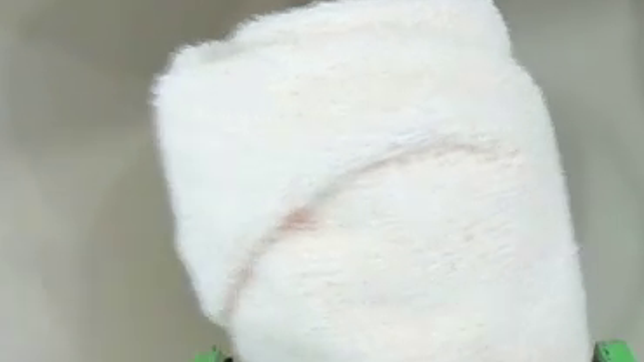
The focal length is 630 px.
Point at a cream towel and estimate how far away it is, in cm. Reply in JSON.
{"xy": [375, 239], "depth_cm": 9.7}
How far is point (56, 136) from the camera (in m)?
0.149
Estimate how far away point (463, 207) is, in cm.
10.0
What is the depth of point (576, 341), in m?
0.115
